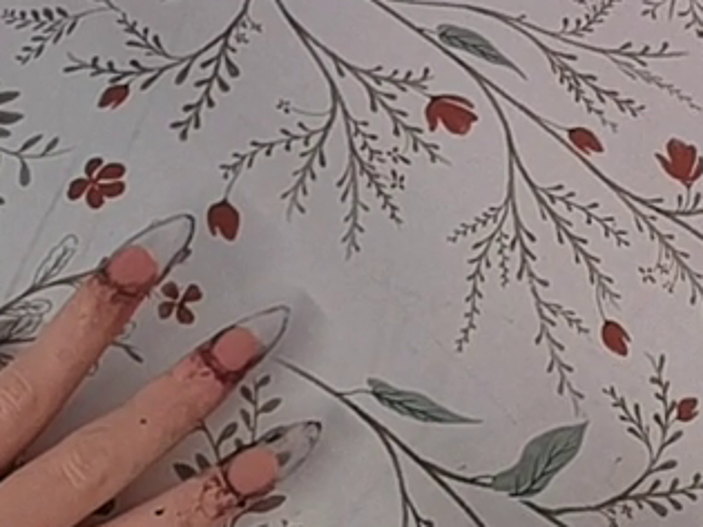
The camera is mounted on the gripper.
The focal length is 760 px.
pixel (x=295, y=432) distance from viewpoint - 18 centimetres.
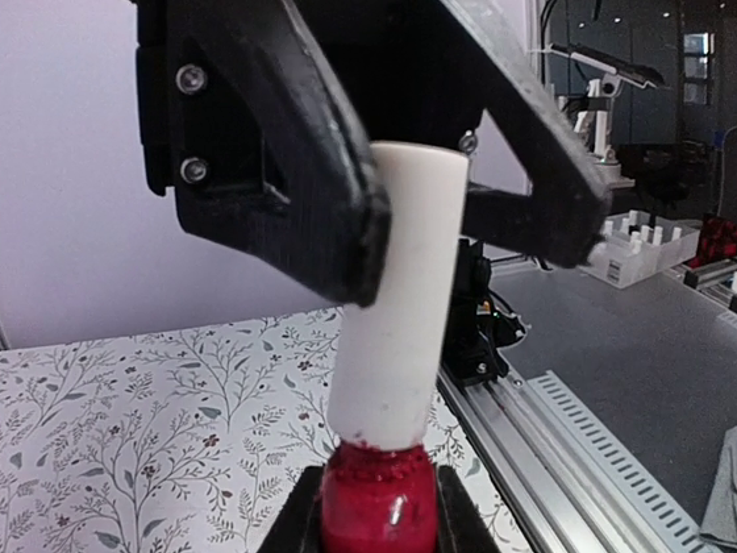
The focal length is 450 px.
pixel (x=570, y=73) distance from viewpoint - 68 centimetres.
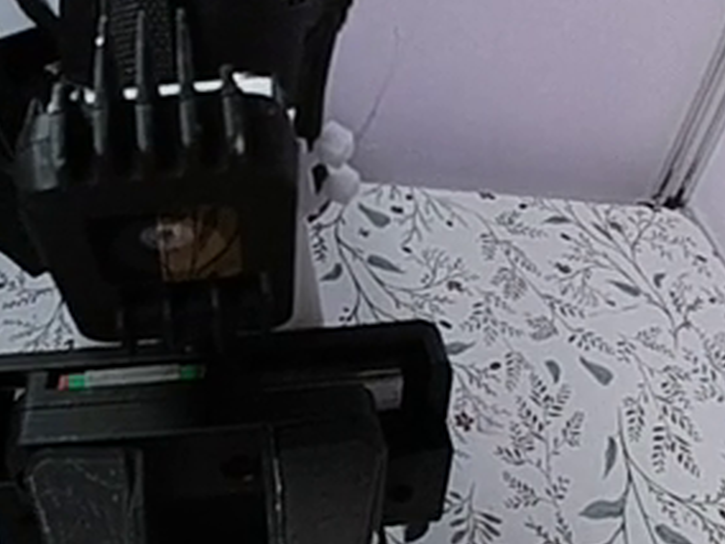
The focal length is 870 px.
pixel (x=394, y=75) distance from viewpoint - 78 centimetres.
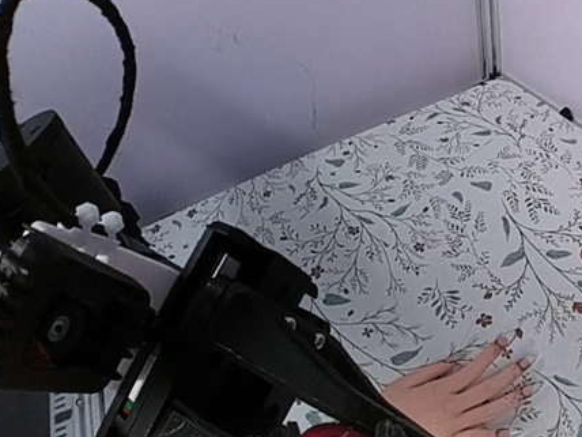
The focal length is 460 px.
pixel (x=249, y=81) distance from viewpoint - 70 centimetres.
